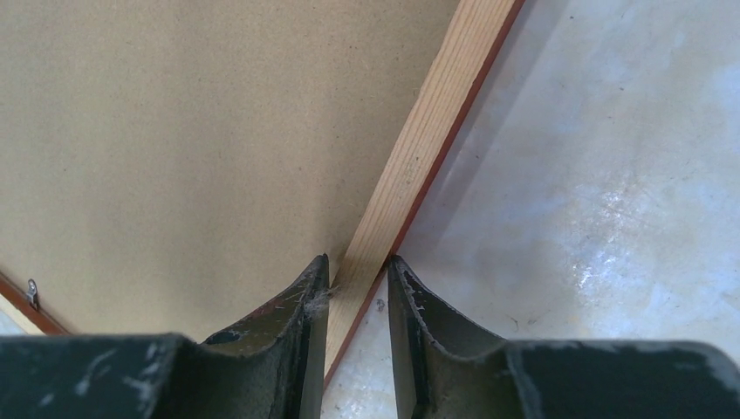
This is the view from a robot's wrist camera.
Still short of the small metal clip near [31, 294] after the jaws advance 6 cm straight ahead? No
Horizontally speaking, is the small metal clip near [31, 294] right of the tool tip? No
